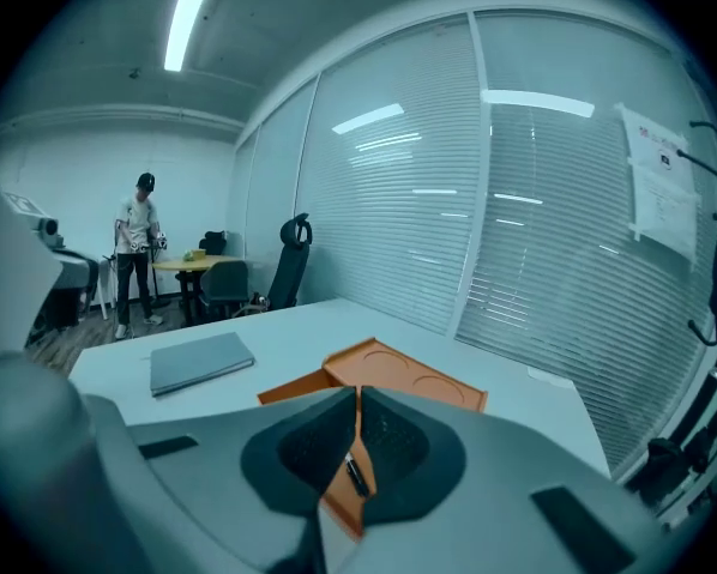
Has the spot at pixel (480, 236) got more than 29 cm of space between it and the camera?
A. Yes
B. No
A
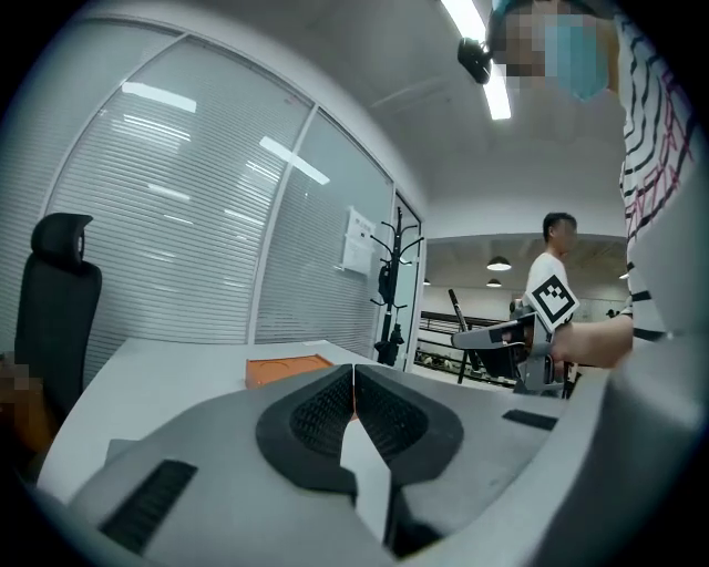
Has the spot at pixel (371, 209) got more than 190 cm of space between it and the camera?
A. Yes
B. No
B
